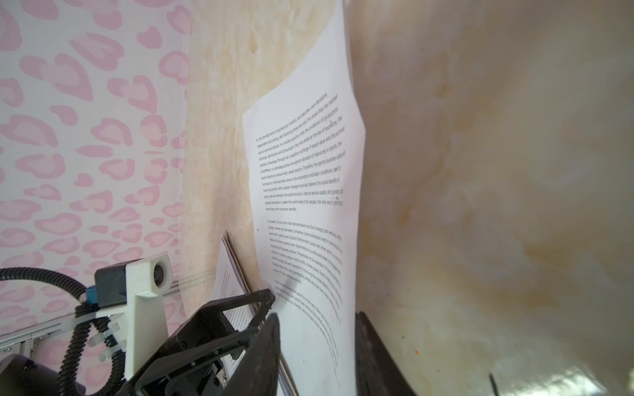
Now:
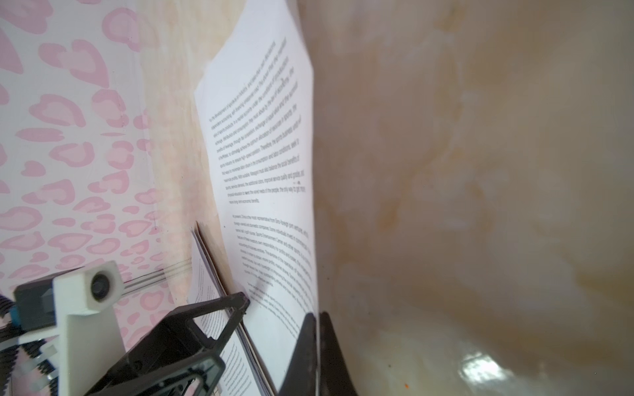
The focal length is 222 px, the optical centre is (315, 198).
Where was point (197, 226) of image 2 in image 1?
[226, 234]
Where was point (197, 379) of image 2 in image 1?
[244, 350]
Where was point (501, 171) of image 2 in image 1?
[476, 183]
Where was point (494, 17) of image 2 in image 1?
[468, 92]
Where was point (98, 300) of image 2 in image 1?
[157, 285]
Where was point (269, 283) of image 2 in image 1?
[298, 280]
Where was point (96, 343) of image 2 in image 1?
[152, 322]
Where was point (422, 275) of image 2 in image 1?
[428, 259]
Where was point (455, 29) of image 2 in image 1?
[446, 96]
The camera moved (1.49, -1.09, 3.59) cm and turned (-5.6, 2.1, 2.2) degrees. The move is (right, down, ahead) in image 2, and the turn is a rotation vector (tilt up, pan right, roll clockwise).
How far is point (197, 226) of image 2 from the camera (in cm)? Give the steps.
In image 1: (226, 234)
Lens distortion: small
With the camera's turn undone = (226, 234) rotated by (5.6, -2.1, -2.2) degrees = (219, 216)
Parallax in x = 219 − 197 = 22 px
Pixels from centre = 219 − 315 = -96 px
Depth = (focal length × move right − pixels from centre × move ahead) / parallax = (222 × 1.49 − (-96) × 3.59) / 22 = (330.78 − (-344.64)) / 22 = 675.42 / 22 = 30.7 cm
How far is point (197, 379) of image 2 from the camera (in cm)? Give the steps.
In image 1: (244, 350)
Lens distortion: small, but non-square pixels can throw off triangulation
Depth by eye ≈ 13.2 cm
